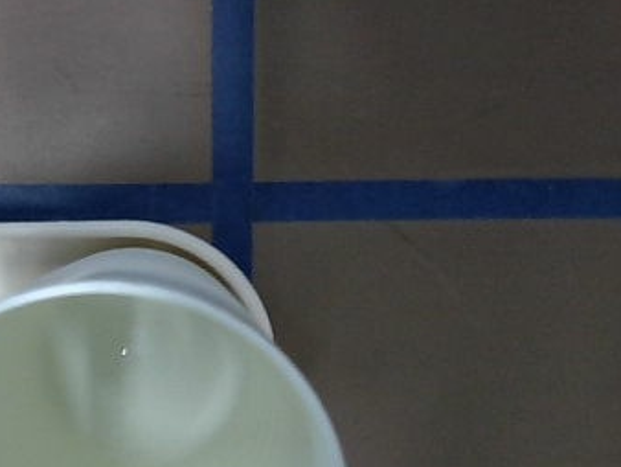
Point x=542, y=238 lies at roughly 21.7 centimeters from the camera.
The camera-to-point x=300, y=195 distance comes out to 20.8 centimeters.
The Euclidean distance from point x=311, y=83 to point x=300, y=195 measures 2.7 centimeters.
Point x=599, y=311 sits 22.3 centimeters from the camera.
